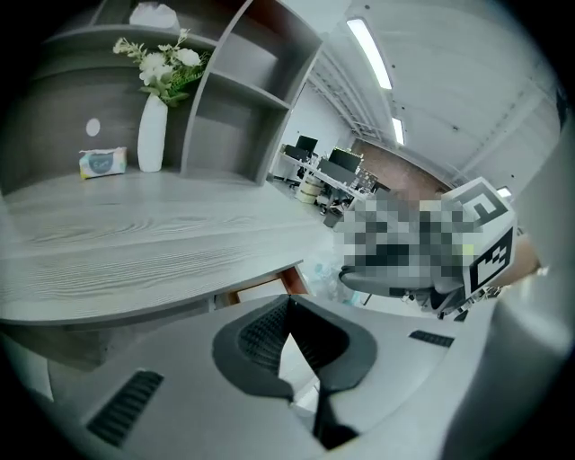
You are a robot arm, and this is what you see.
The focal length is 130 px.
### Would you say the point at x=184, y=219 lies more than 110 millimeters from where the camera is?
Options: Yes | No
Yes

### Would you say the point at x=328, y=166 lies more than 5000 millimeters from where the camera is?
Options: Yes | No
No

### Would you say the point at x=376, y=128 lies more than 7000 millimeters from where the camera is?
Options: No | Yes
No

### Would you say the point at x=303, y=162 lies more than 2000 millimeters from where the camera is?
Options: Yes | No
Yes

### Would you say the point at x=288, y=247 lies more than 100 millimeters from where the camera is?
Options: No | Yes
Yes

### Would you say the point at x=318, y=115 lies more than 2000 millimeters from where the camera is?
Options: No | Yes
Yes

